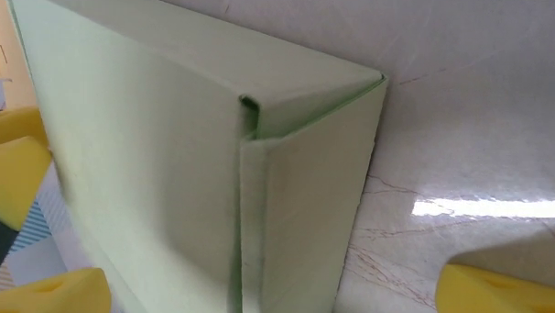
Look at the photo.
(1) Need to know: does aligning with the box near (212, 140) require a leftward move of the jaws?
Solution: Yes.
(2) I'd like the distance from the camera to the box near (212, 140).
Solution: Approx. 67 millimetres.
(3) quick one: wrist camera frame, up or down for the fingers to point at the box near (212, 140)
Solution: Up.
